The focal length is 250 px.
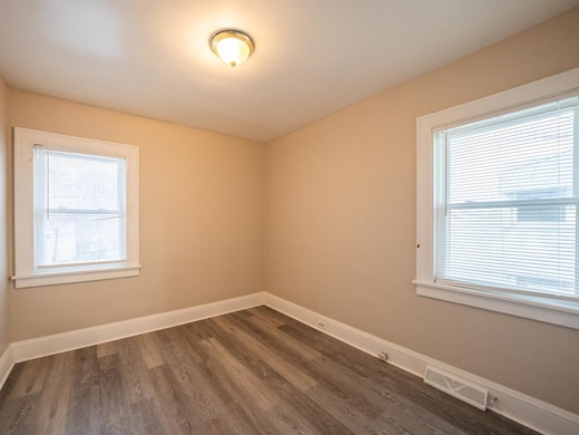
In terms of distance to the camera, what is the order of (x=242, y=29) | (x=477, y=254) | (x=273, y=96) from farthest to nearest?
1. (x=273, y=96)
2. (x=477, y=254)
3. (x=242, y=29)

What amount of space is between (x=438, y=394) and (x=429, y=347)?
326 millimetres

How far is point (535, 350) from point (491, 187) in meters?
1.10

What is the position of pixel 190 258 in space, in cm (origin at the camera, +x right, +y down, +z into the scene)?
(-136, 56, 322)

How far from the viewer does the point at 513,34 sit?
6.05ft

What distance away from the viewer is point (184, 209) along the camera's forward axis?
3165mm

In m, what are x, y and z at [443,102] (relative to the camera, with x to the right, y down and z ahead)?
(1.22, -0.93, 2.16)

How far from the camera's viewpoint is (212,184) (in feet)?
11.2

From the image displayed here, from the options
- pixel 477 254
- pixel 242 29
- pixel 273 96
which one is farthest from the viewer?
pixel 273 96

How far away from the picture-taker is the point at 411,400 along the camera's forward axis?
1906mm

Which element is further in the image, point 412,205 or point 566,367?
point 412,205

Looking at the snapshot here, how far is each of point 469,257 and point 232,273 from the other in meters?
2.80

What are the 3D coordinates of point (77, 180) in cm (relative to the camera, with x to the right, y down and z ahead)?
(-228, -40, 244)

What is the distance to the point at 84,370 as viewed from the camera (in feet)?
6.59

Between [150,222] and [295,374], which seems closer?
[295,374]

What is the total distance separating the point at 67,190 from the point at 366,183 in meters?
3.12

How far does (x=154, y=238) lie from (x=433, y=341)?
3.07 metres

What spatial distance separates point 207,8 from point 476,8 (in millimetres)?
1601

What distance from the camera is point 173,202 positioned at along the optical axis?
307cm

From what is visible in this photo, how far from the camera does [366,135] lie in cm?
265

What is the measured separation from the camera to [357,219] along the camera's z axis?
2.74 meters

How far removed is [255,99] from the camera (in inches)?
102

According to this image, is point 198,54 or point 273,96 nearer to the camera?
point 198,54
